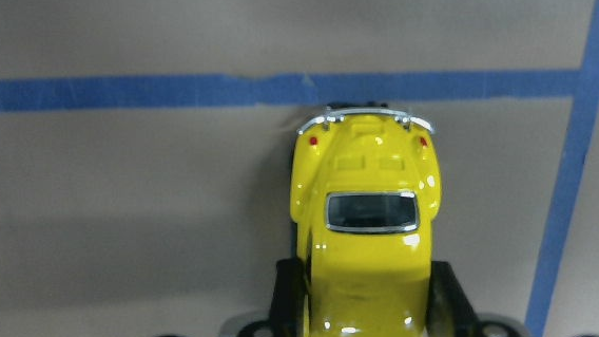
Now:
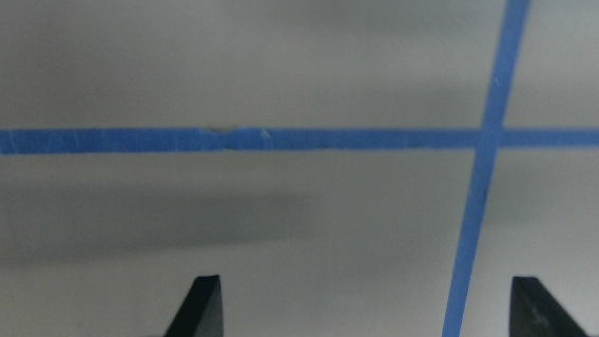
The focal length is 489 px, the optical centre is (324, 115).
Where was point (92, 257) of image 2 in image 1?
[90, 223]
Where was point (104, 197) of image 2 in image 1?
[131, 156]
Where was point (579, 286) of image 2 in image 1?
out of view
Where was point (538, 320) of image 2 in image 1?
on the gripper
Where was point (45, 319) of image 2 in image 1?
[7, 277]
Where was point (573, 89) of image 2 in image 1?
out of view
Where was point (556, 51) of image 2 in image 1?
out of view
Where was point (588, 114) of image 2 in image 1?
out of view
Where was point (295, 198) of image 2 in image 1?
hidden
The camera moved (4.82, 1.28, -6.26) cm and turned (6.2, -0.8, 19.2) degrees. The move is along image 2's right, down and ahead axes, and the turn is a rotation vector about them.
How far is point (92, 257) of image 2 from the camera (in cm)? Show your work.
Match in image 1: (90, 223)
Lens distortion: small
Corrected for the turn = (90, 223) rotated by (-6.2, 0.8, -19.2) degrees = (148, 352)
Disparity in y = 352 − 257 = 95 px
Pixels from centre = 352 − 115 = 237 px
Depth = (focal length × move down − pixels from centre × move ahead) / disparity = (489 × 1.28 − 237 × (-6.26)) / 95 = (625.92 − (-1483.62)) / 95 = 2109.54 / 95 = 22.2 cm
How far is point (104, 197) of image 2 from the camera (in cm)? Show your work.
Match in image 1: (131, 156)
Lens distortion: small
Corrected for the turn = (131, 156) rotated by (-6.2, 0.8, -19.2) degrees = (168, 270)
Disparity in y = 270 − 197 = 73 px
Pixels from centre = 270 − 115 = 155 px
Depth = (focal length × move down − pixels from centre × move ahead) / disparity = (489 × 1.28 − 155 × (-6.26)) / 73 = (625.92 − (-970.3)) / 73 = 1596.22 / 73 = 21.9 cm
